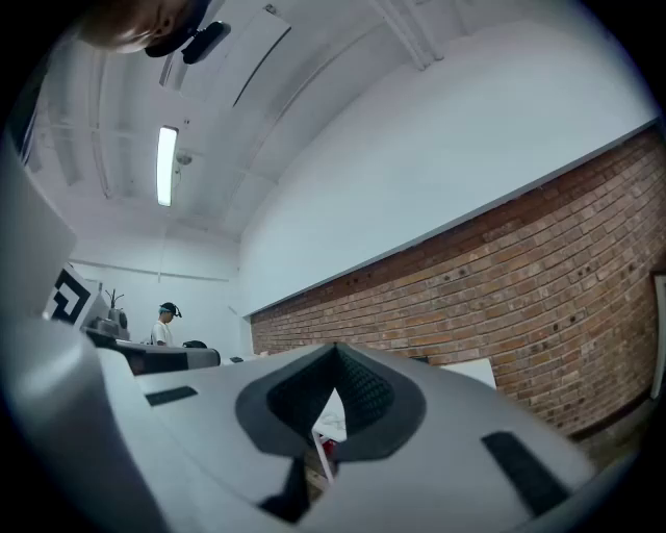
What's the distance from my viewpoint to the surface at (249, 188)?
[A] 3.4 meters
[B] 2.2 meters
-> B
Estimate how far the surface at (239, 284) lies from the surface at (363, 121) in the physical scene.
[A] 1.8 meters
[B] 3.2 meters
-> B
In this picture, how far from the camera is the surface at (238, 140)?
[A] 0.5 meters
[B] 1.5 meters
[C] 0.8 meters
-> B
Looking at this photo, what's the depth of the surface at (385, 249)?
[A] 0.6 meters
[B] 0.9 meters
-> B
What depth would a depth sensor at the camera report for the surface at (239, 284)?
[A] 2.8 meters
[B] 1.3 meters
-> A
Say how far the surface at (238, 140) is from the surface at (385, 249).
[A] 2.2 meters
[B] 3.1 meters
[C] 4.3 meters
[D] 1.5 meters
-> A
